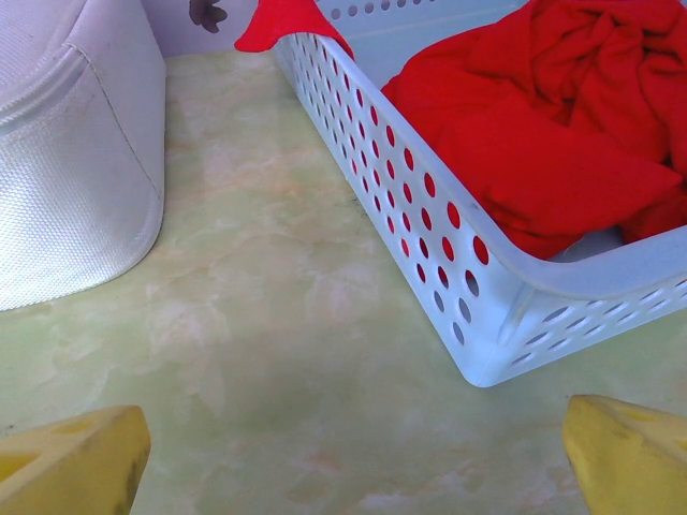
Depth-wise, along the approach, the red cloth at (552, 107) lies in front of the fingers by 19.1 cm.
The TCP must translate sideways to align with the red cloth at (552, 107), by 12.0 cm right.
In the wrist view, the vertical jog that puts the tool tip in line with the red cloth at (552, 107) is 5.0 cm up.
